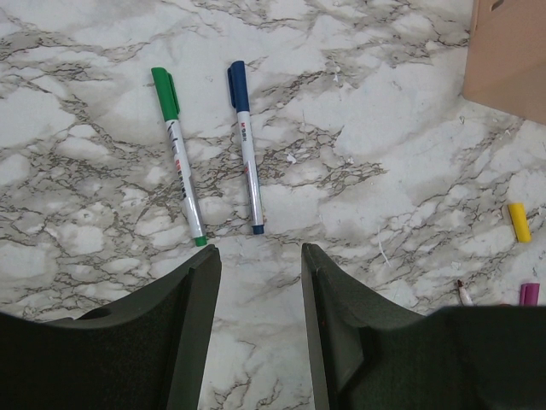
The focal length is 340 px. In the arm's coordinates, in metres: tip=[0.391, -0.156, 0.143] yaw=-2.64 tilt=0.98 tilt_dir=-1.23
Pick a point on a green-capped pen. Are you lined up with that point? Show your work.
Green-capped pen: pixel (177, 154)
Spot straight below the gripper: (229, 244)
Error right in the image: about -0.042 m
Error up in the image: about 0.069 m
Image right, in the arm's axes = (cos(yaw), sin(yaw)) = (cos(-2.64), sin(-2.64)) = (-0.877, -0.481)
Image up, in the arm's axes = (-sin(yaw), cos(yaw)) = (0.481, -0.877)
Move = error right * image right + error up * image up = -0.042 * (-0.877, -0.481) + 0.069 * (0.481, -0.877) = (0.070, -0.040) m
Target = tip + move = (0.391, -0.156) + (0.070, -0.040) = (0.461, -0.196) m
Length of the move = sqrt(0.070^2 + (-0.040)^2) = 0.081 m
Lined up (within 0.02 m)? 0.081 >= 0.02, so no
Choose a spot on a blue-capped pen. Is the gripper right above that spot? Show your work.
Blue-capped pen: pixel (246, 145)
Spot straight below the gripper: (229, 244)
Error right in the image: about 0.012 m
Error up in the image: about 0.079 m
Image right, in the arm's axes = (cos(yaw), sin(yaw)) = (cos(-2.64), sin(-2.64)) = (-0.877, -0.481)
Image up, in the arm's axes = (-sin(yaw), cos(yaw)) = (0.481, -0.877)
Move = error right * image right + error up * image up = 0.012 * (-0.877, -0.481) + 0.079 * (0.481, -0.877) = (0.027, -0.075) m
Target = tip + move = (0.391, -0.156) + (0.027, -0.075) = (0.418, -0.231) m
Length of the move = sqrt(0.027^2 + (-0.075)^2) = 0.080 m
Lined up (within 0.02 m)? 0.080 >= 0.02, so no
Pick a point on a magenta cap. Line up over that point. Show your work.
Magenta cap: pixel (529, 295)
Spot straight below the gripper: (229, 244)
Error right in the image: about 0.301 m
Error up in the image: about -0.054 m
Image right, in the arm's axes = (cos(yaw), sin(yaw)) = (cos(-2.64), sin(-2.64)) = (-0.877, -0.481)
Image up, in the arm's axes = (-sin(yaw), cos(yaw)) = (0.481, -0.877)
Move = error right * image right + error up * image up = 0.301 * (-0.877, -0.481) + (-0.054) * (0.481, -0.877) = (-0.290, -0.097) m
Target = tip + move = (0.391, -0.156) + (-0.290, -0.097) = (0.101, -0.253) m
Length of the move = sqrt((-0.290)^2 + (-0.097)^2) = 0.306 m
Lined up already (within 0.02 m)? 0.306 >= 0.02, so no
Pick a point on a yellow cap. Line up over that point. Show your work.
Yellow cap: pixel (518, 222)
Spot straight below the gripper: (229, 244)
Error right in the image: about 0.289 m
Error up in the image: about 0.018 m
Image right, in the arm's axes = (cos(yaw), sin(yaw)) = (cos(-2.64), sin(-2.64)) = (-0.877, -0.481)
Image up, in the arm's axes = (-sin(yaw), cos(yaw)) = (0.481, -0.877)
Move = error right * image right + error up * image up = 0.289 * (-0.877, -0.481) + 0.018 * (0.481, -0.877) = (-0.245, -0.155) m
Target = tip + move = (0.391, -0.156) + (-0.245, -0.155) = (0.146, -0.311) m
Length of the move = sqrt((-0.245)^2 + (-0.155)^2) = 0.290 m
Lined up already (within 0.02 m)? 0.290 >= 0.02, so no
